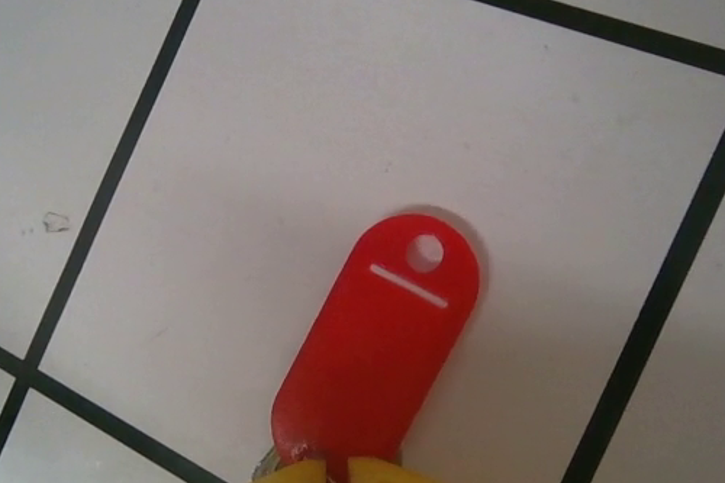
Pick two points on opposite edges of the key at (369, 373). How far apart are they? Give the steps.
Physical size ~ 2.3 cm
Endpoints: (304, 339), (424, 401)
Size in pixels = sqrt((424 - 304)**2 + (401 - 339)**2) = 135 px
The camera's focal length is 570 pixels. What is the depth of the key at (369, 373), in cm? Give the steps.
Distance = focal length * physical size / size in pixels = 570 * 2.3 / 135 = 9.7 cm
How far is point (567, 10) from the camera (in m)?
0.095
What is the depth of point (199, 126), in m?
0.110
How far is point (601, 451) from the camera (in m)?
0.088
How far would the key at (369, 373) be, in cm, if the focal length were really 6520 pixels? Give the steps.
Distance = focal length * physical size / size in pixels = 6520 * 2.3 / 135 = 111.1 cm
